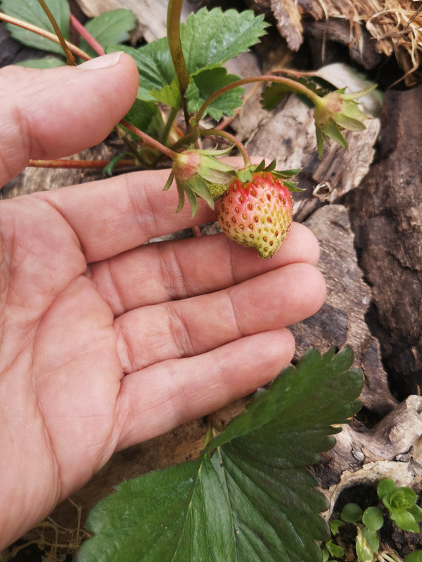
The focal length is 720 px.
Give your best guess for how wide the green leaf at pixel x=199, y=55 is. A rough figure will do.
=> 4 centimetres
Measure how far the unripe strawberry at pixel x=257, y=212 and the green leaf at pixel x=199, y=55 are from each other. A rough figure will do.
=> 8 centimetres
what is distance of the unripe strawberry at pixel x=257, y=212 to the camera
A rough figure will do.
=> 22 centimetres
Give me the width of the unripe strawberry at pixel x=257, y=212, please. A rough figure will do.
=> 2 centimetres
